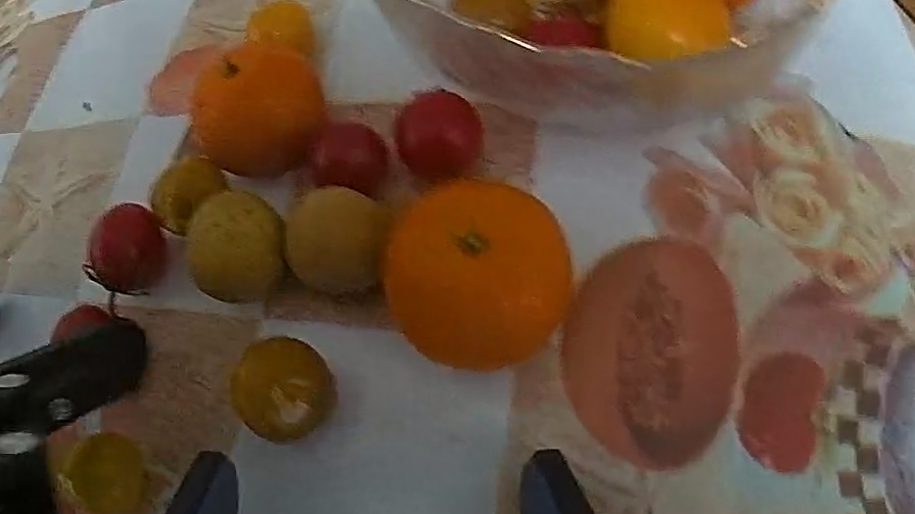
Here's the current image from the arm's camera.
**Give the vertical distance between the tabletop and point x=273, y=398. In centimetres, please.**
1.8 cm

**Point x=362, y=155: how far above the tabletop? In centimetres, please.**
1.5 cm

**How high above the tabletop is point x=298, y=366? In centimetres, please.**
1.7 cm

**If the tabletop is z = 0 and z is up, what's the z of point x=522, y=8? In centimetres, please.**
2.0 cm

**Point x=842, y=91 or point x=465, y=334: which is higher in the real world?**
point x=465, y=334

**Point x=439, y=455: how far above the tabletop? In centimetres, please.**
0.0 cm

